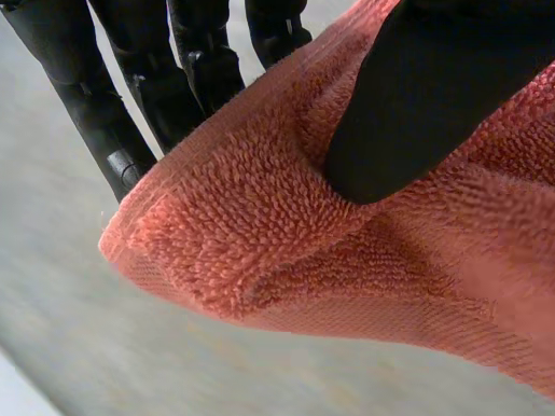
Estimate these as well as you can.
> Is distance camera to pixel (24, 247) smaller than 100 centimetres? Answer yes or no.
yes
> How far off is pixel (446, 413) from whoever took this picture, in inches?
about 19.8 inches
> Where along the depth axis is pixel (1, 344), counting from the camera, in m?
about 0.638 metres
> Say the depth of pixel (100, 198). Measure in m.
about 0.651 metres
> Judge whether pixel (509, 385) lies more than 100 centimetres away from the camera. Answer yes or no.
no
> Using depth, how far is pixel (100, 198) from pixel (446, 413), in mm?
about 562 millimetres
